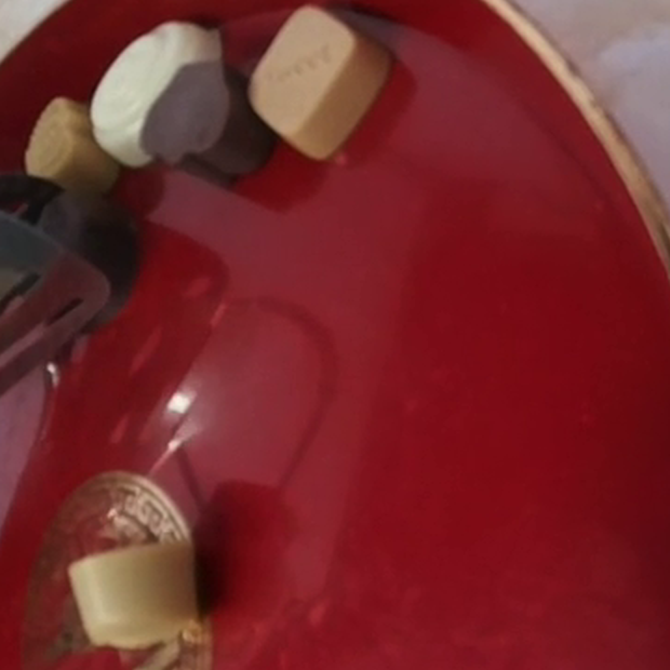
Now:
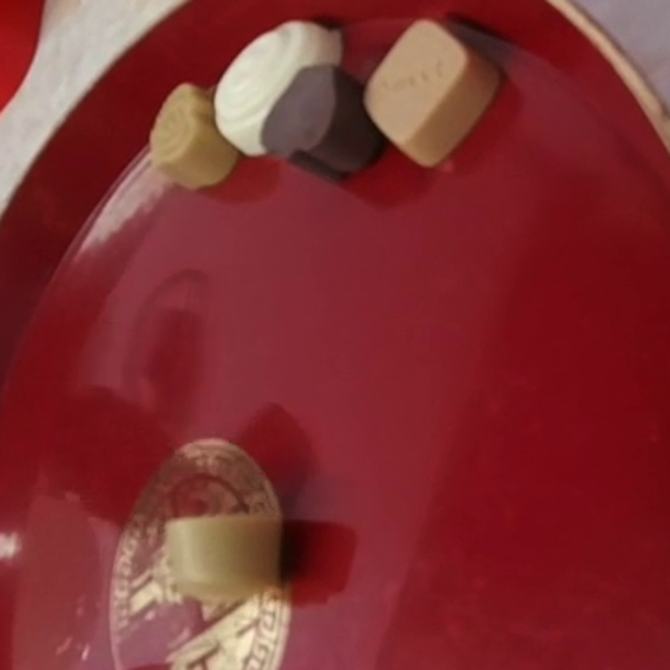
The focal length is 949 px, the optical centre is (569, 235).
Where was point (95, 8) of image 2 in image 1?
out of view
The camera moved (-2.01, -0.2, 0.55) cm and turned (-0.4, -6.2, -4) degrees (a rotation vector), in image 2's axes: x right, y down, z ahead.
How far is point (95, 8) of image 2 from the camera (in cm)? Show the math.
In image 1: out of view, so can't triangulate
Depth by eye ≈ 35.5 cm
